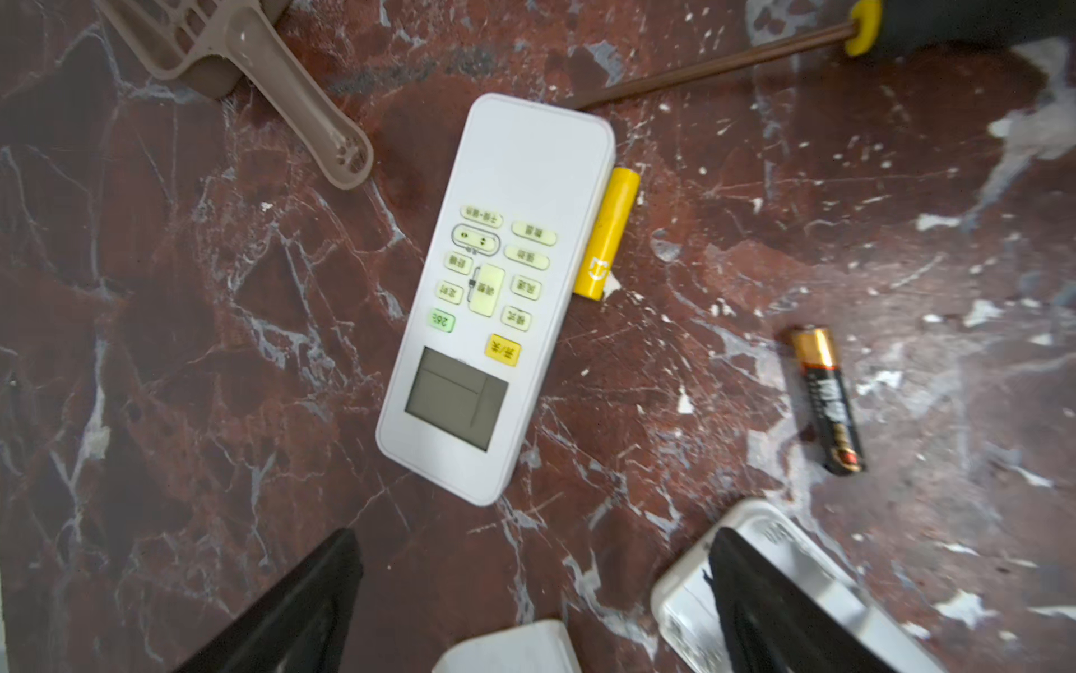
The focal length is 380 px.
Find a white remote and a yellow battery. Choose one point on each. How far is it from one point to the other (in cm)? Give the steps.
White remote: pixel (532, 169), depth ≈ 13.0 cm
Yellow battery: pixel (622, 190), depth ≈ 13.0 cm
Offset across the image ≈ 3.2 cm
Depth offset = 13.0 - 13.0 = 0.0 cm
Straight-line distance = √(offset across the image² + depth offset²) = √(3.2² + 0.0²) = 3.2 cm
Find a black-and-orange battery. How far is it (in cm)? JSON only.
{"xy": [816, 349], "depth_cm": 11.5}
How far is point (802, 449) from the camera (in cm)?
12.4
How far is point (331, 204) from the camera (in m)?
0.173
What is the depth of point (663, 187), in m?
0.135
